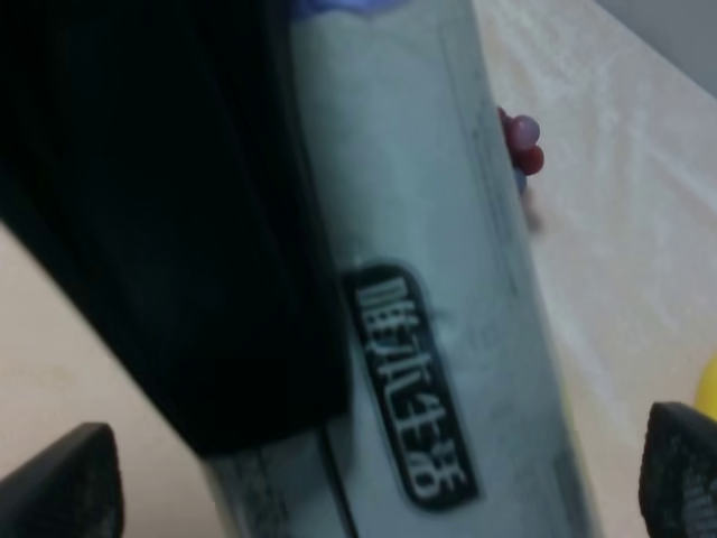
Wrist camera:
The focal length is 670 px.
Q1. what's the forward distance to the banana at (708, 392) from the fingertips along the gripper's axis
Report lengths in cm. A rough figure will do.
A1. For the fingertips to be even with the banana at (708, 392), the arm must advance 20 centimeters.

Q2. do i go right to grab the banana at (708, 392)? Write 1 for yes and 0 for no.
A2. 1

